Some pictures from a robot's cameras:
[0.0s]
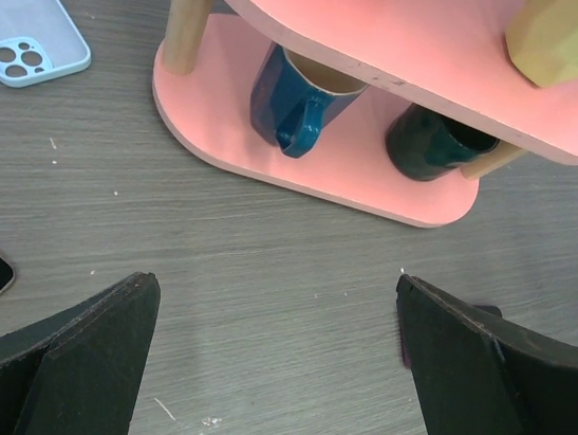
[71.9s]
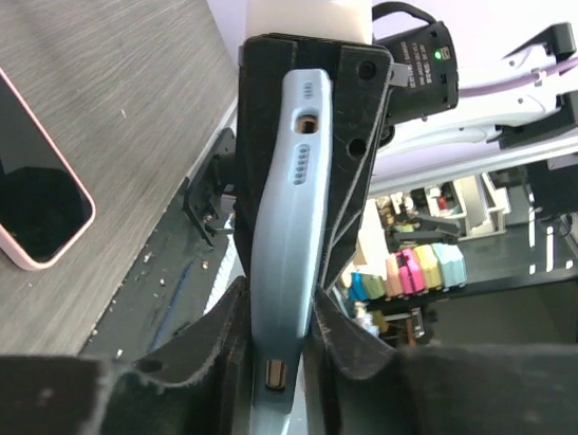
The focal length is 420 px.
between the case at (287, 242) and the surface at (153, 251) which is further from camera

surface at (153, 251)

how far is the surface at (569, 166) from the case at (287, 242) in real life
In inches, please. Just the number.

40.2

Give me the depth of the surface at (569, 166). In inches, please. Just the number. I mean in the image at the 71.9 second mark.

35.5

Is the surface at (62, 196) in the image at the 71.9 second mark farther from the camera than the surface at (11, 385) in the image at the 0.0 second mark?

yep

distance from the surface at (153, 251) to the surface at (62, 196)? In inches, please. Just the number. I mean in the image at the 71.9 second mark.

4.5

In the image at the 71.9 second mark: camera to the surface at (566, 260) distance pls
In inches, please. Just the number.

185.4

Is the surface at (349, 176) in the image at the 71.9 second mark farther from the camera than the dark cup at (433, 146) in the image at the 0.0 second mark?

nope

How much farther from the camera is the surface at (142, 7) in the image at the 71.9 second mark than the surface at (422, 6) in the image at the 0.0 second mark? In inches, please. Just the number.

6.7

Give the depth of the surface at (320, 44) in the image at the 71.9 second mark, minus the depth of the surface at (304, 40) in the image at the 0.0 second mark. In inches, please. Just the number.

-2.5

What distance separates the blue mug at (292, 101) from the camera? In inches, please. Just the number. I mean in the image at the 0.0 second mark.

12.9

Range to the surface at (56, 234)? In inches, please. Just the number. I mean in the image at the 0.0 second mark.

13.1

